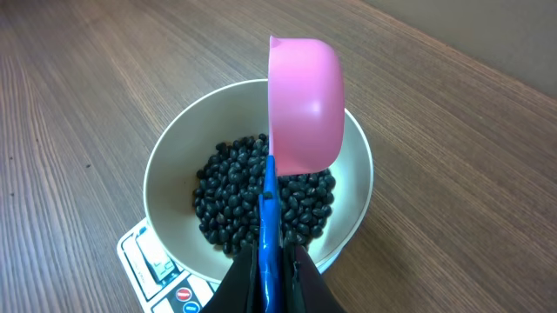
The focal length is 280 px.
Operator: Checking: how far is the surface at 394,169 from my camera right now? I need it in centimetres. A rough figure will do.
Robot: 30 cm
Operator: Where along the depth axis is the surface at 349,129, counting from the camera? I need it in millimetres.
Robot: 219 mm
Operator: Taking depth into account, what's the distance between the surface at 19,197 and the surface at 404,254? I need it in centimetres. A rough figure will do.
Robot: 44 cm
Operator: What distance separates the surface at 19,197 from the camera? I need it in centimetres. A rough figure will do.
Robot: 34 cm
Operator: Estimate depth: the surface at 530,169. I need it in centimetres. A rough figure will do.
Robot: 28 cm
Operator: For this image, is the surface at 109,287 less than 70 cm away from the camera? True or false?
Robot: True
